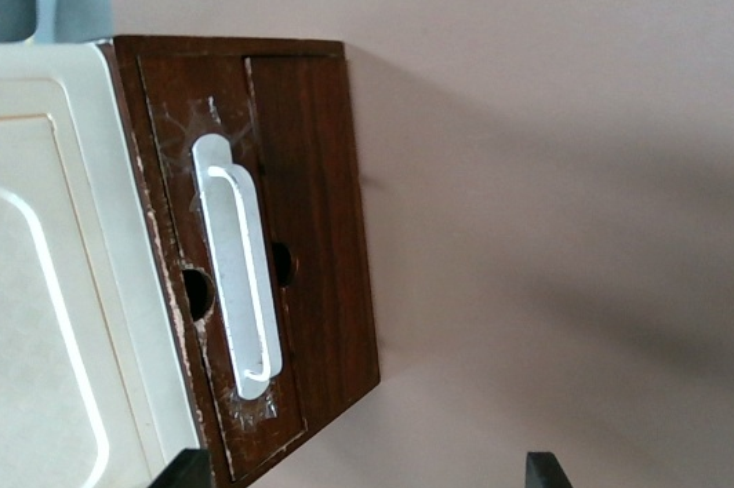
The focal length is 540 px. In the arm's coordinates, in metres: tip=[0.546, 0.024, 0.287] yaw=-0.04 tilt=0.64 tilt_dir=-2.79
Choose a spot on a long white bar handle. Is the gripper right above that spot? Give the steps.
Long white bar handle: at (226, 190)
Going straight down, the gripper lands at: (610, 205)
Error right in the picture: about -0.228 m
Error up in the picture: about 0.013 m
Picture right, in the arm's axes = (cos(yaw), sin(yaw)) = (cos(-0.04), sin(-0.04)) = (0.999, -0.040)
Picture up, in the arm's axes = (-sin(yaw), cos(yaw)) = (0.040, 0.999)
Move = error right * picture right + error up * picture up = -0.228 * (0.999, -0.040) + 0.013 * (0.040, 0.999) = (-0.227, 0.022) m
New position = tip + move = (0.546, 0.024) + (-0.227, 0.022) = (0.319, 0.046) m
Distance to move = sqrt((-0.227)^2 + 0.022^2) = 0.228 m
Lined up (within 0.02 m)? 0.228 >= 0.02, so no
